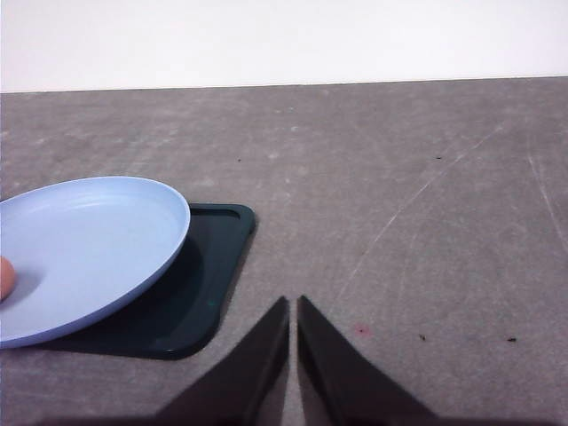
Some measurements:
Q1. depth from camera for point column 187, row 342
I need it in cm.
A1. Maybe 24.8 cm.

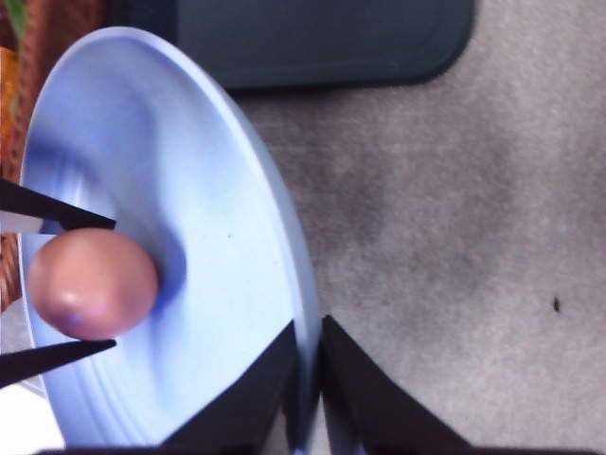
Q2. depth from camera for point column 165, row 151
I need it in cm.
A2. Maybe 16.7 cm.

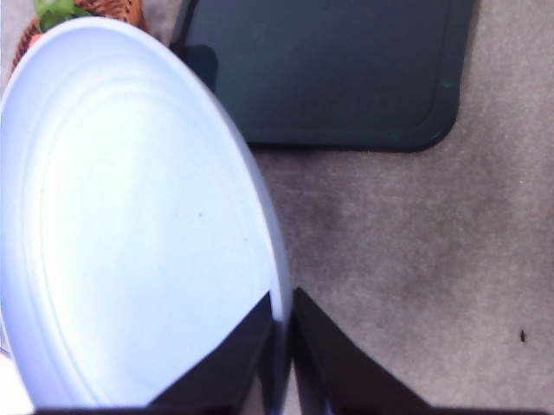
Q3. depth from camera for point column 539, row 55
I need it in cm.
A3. Maybe 21.3 cm.

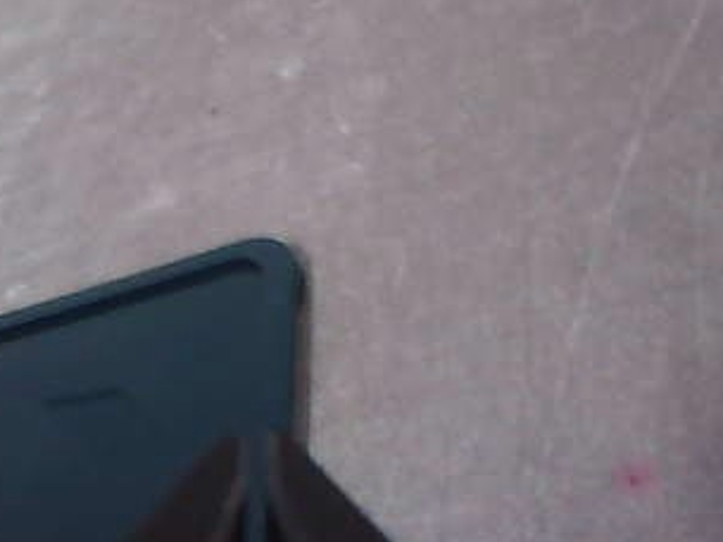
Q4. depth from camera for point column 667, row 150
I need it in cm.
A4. Maybe 36.9 cm.

